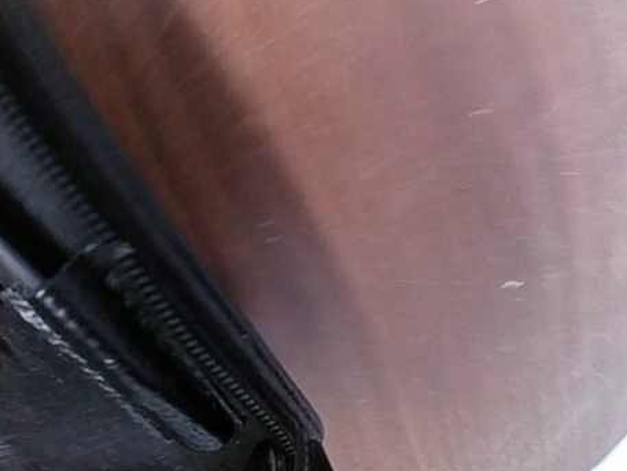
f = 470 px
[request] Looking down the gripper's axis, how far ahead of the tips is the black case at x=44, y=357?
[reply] Looking down the gripper's axis, the fingertips are behind the black case at x=44, y=357 by 0.009 meters.
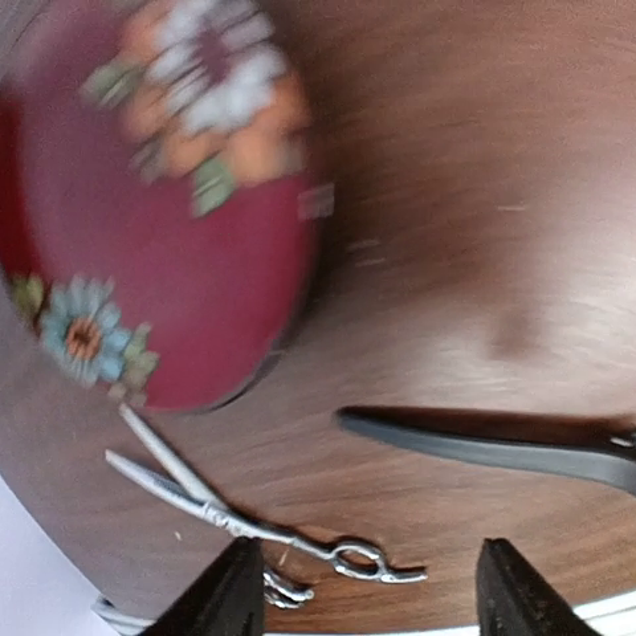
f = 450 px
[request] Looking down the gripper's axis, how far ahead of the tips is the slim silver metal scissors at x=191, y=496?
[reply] Looking down the gripper's axis, the fingertips are behind the slim silver metal scissors at x=191, y=496 by 0.087 meters.
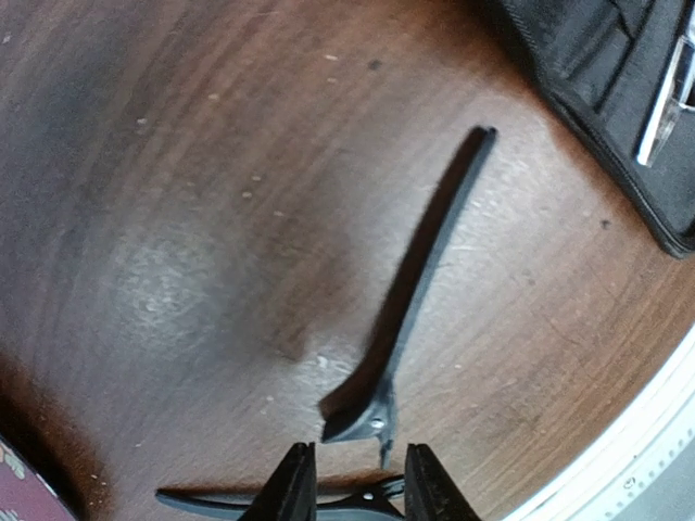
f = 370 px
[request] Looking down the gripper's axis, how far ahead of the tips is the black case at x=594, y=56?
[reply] Looking down the gripper's axis, the fingertips are behind the black case at x=594, y=56 by 0.048 meters.
